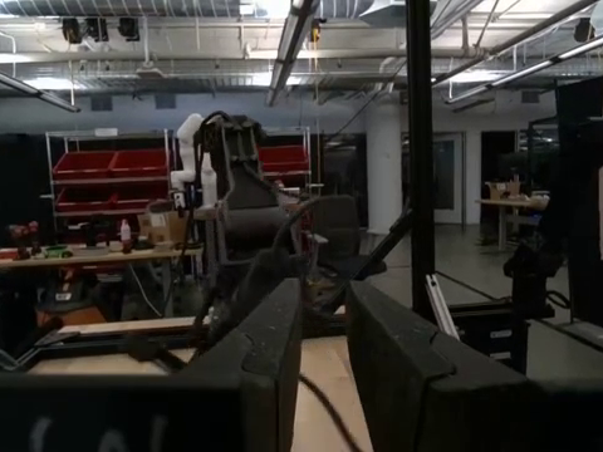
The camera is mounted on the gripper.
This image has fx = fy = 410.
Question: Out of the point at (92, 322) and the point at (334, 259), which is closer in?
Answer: The point at (92, 322)

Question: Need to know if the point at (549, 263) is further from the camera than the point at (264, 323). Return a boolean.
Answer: True

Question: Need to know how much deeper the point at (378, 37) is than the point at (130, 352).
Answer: 11.7 feet

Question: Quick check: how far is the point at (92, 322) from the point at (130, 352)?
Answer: 6.8 feet

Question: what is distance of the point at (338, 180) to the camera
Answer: 15.9 feet

